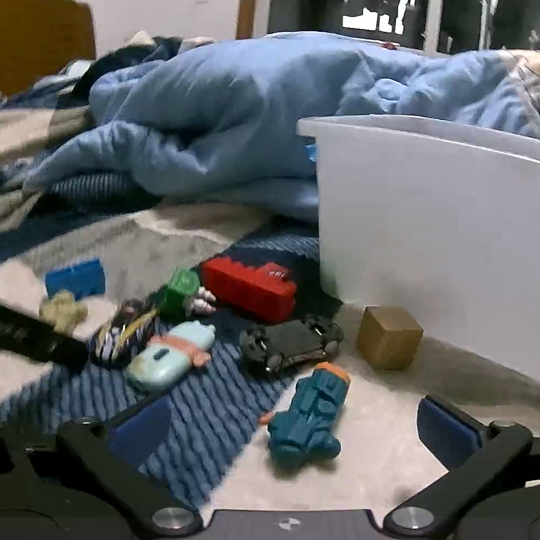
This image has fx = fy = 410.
[request] For a 0.9 inches opening, is the tan cube located at [390, 335] narrow enough?
A: Yes
B: No
[reply] B
[request] What's the as-the-crow-flies distance from the tan cube located at [390, 335] to the white plastic bin located at [524, 252]?
A: 8 inches
B: 16 inches
C: 4 inches
D: 34 inches
[reply] C
